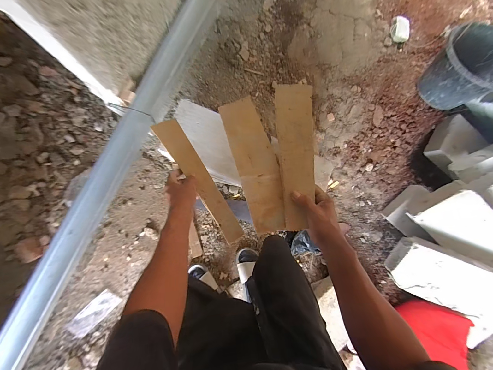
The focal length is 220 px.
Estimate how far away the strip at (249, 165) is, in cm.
43.5
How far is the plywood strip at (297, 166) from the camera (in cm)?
42.2
